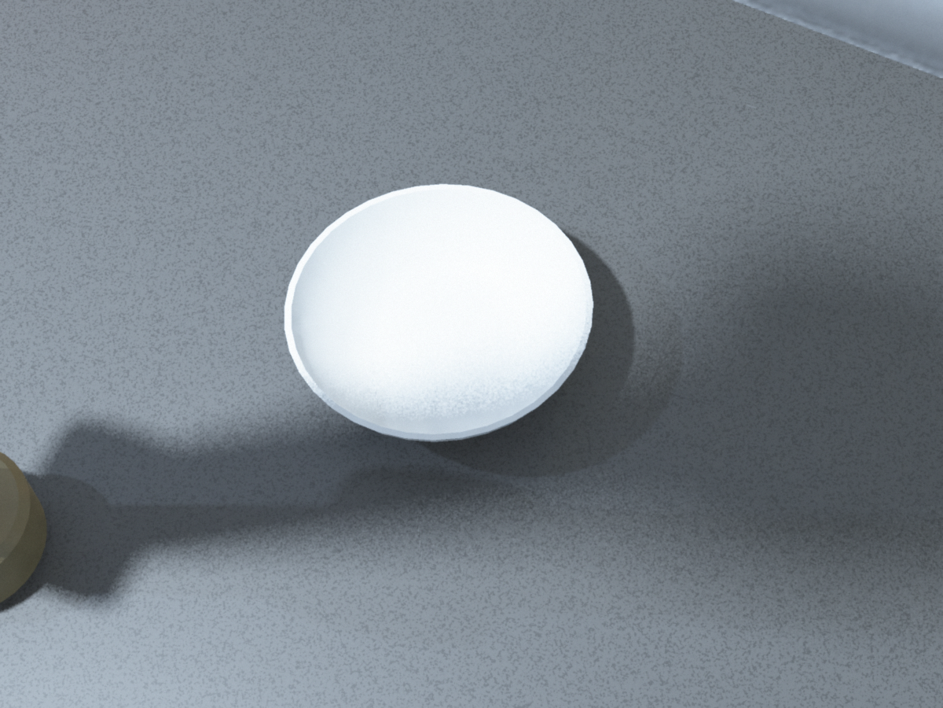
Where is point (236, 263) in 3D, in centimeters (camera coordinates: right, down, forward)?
(-12.0, -4.6, 79.6)

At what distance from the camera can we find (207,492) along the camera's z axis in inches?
28.53

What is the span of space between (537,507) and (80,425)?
224 mm

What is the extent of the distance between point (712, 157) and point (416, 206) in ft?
0.53

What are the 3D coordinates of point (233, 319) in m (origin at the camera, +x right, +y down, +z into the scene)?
(-0.118, -0.017, 0.777)

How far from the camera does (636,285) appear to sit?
0.78 metres

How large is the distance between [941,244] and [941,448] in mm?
118

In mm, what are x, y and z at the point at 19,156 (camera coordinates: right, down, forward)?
(-244, -106, 841)

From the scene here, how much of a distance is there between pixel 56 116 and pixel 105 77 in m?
0.04

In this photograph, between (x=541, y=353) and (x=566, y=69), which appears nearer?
(x=541, y=353)

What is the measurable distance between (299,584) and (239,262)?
7.25 inches

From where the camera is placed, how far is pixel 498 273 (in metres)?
0.78

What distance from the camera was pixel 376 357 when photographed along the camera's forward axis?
0.76 metres

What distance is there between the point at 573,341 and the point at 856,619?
0.18 meters

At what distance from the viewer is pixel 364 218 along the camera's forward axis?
76.8 cm

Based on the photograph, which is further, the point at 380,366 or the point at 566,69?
the point at 566,69

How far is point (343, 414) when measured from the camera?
703 millimetres

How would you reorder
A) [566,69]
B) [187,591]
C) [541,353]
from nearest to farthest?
1. [187,591]
2. [541,353]
3. [566,69]

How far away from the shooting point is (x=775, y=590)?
686mm

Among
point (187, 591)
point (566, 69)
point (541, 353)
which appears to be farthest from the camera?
point (566, 69)

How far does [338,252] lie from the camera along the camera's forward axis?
2.509ft

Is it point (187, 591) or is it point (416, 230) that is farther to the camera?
point (416, 230)

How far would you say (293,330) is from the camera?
73.1 centimetres
